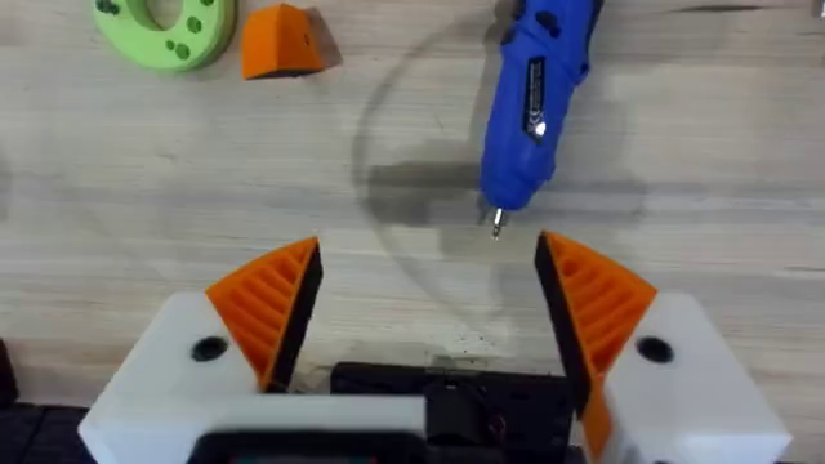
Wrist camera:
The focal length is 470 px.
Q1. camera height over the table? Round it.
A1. 33 cm.

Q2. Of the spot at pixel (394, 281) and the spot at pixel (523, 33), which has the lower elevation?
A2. The spot at pixel (394, 281).

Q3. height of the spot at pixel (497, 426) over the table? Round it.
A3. 2 cm.

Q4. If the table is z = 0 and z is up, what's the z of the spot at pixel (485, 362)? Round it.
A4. 0 cm.

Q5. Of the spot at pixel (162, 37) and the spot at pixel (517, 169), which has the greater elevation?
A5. The spot at pixel (517, 169).

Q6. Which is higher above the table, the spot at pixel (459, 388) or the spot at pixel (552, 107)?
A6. The spot at pixel (552, 107).

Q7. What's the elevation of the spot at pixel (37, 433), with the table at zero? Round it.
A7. 2 cm.

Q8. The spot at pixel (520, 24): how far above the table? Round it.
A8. 3 cm.

